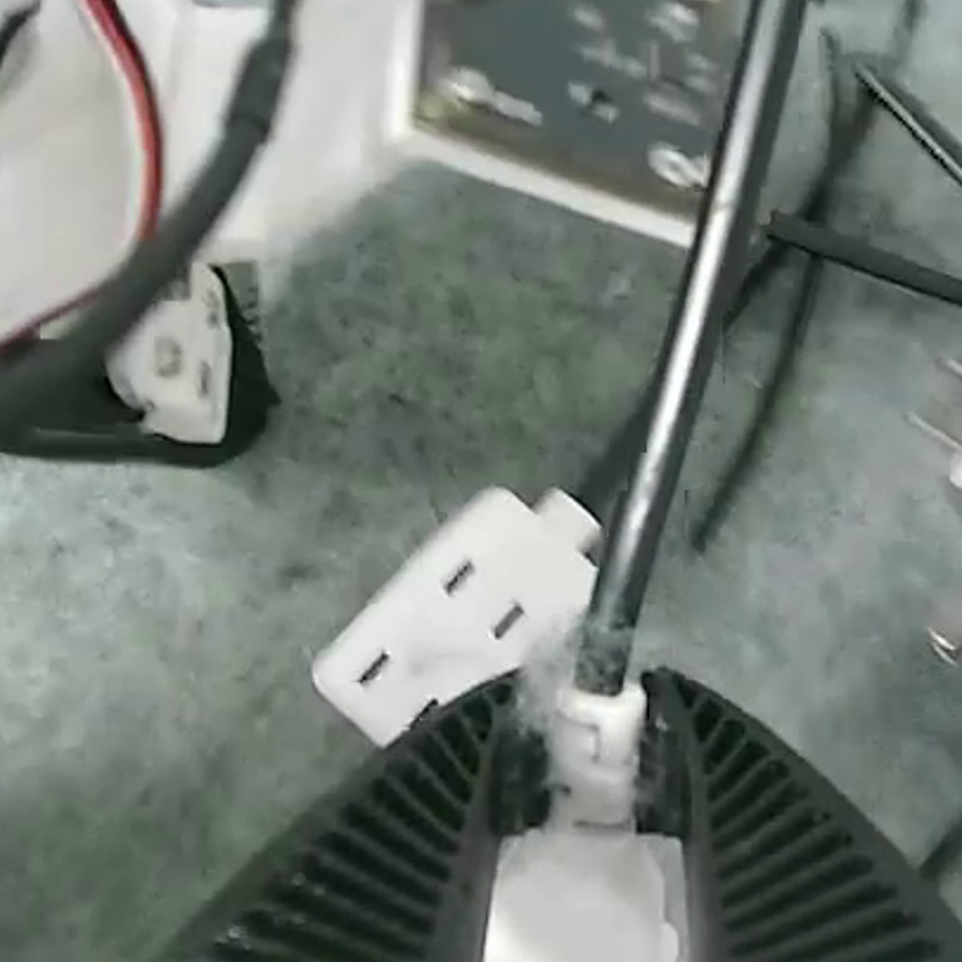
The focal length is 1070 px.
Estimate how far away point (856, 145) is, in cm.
22.9
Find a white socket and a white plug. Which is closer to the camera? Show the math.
White socket: at (453, 617), depth ≈ 20.0 cm
White plug: at (584, 911), depth ≈ 12.7 cm
Compare the depths: 12.7 < 20.0
Answer: white plug
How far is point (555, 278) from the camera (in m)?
0.247
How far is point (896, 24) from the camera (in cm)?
23.3
